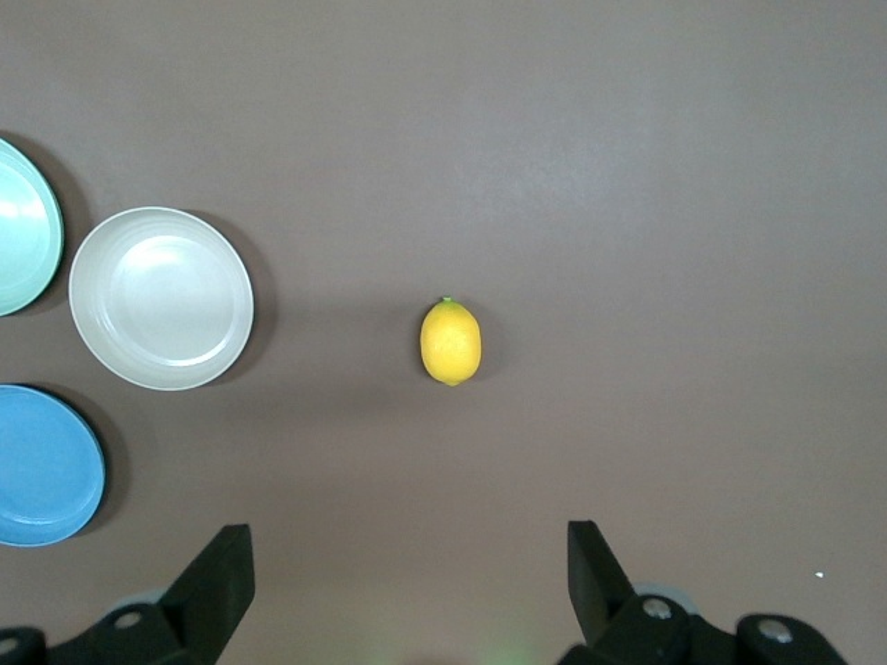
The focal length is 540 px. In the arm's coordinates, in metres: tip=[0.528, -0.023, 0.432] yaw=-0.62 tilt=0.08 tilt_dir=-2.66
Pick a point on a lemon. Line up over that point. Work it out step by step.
Lemon: pixel (451, 331)
Where the gripper would land: (445, 324)
Gap right in the image ≈ 0.006 m
Gap up in the image ≈ -0.007 m
Image right, in the arm's axes = (cos(yaw), sin(yaw)) = (cos(-0.62), sin(-0.62)) = (0.814, -0.581)
Image up, in the arm's axes = (-sin(yaw), cos(yaw)) = (0.581, 0.814)
Move = gap right × image right + gap up × image up = 0.006 × (0.814, -0.581) + (-0.007) × (0.581, 0.814) = (0.001, -0.009) m
New position = tip + move = (0.528, -0.023) + (0.001, -0.009) = (0.529, -0.032) m
Distance to move = √(0.001² + (-0.009)²) = 0.009 m
Already lined up (within 0.02 m)? 0.009 < 0.02, so yes
